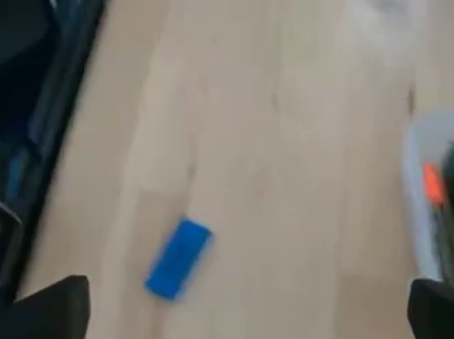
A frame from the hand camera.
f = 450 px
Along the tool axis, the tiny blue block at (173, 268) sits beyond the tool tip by 139 mm.
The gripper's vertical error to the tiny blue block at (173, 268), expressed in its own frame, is 59 mm down.
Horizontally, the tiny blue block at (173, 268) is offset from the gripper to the left.
